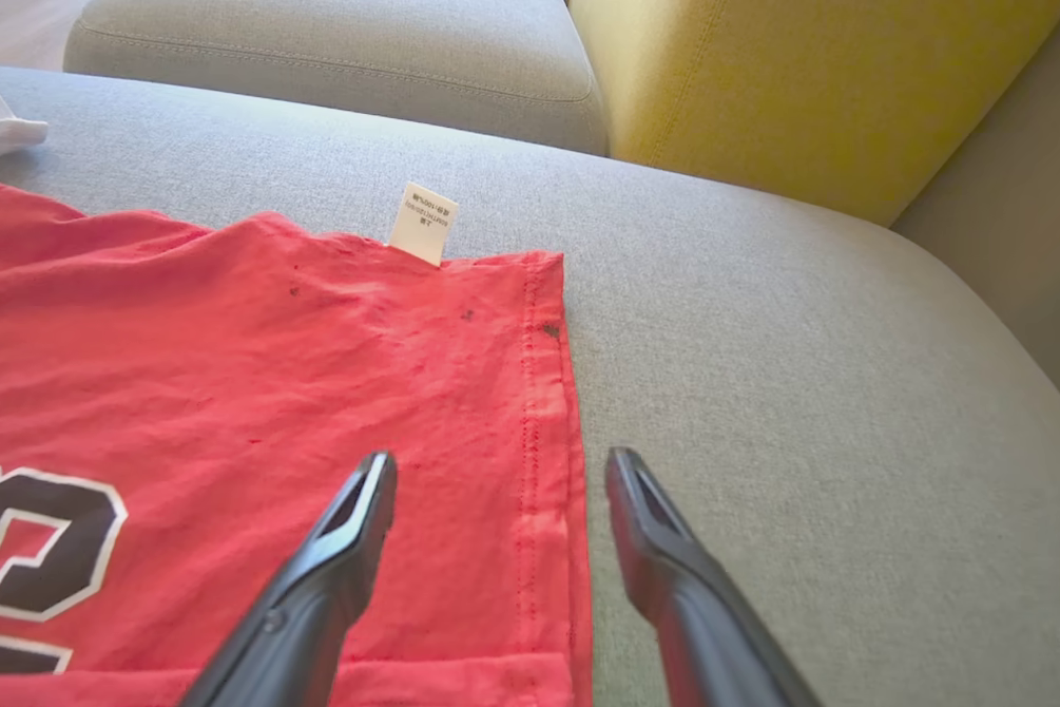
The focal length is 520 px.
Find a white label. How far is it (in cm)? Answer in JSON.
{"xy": [426, 215], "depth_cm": 24.1}
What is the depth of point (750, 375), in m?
0.251
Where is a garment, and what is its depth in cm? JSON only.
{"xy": [116, 384], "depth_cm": 17.8}
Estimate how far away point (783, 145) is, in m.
0.501
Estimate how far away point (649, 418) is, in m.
0.222
